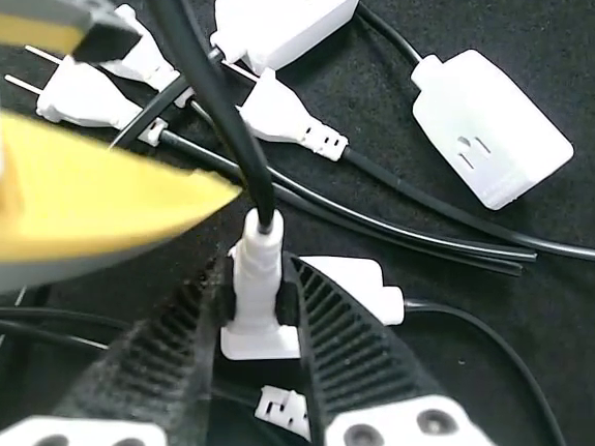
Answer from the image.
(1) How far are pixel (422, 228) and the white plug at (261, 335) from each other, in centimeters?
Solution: Close to 7.0 centimeters.
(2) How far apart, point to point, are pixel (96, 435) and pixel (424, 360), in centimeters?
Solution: About 11.4 centimeters, straight-line.
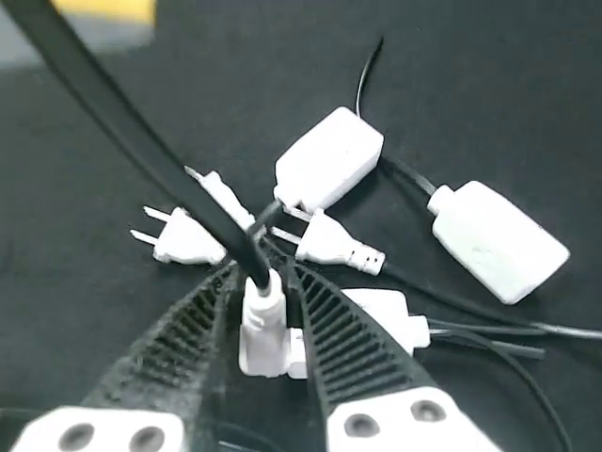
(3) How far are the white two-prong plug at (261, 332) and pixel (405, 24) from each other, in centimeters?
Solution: Close to 22.5 centimeters.
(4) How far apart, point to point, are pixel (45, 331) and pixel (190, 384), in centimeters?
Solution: About 13.5 centimeters, straight-line.
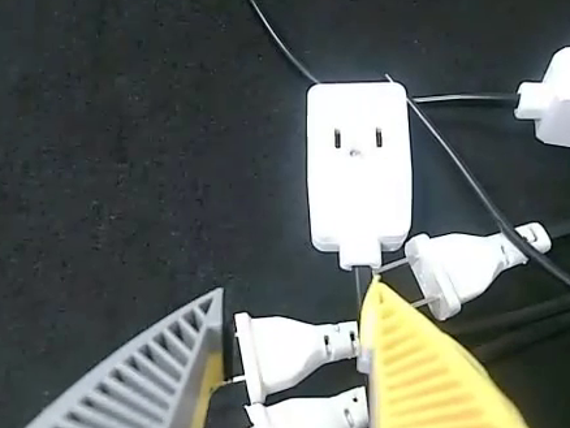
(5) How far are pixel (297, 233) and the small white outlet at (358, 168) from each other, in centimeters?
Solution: Close to 2.9 centimeters.
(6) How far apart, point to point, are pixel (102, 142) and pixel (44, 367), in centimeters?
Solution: About 7.4 centimeters, straight-line.
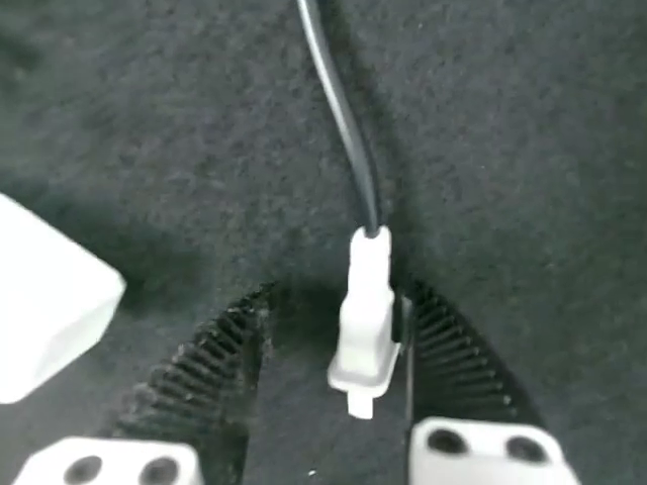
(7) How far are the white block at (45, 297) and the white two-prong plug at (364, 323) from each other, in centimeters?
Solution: Close to 6.6 centimeters.
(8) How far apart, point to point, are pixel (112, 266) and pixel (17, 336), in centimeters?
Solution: About 3.3 centimeters, straight-line.
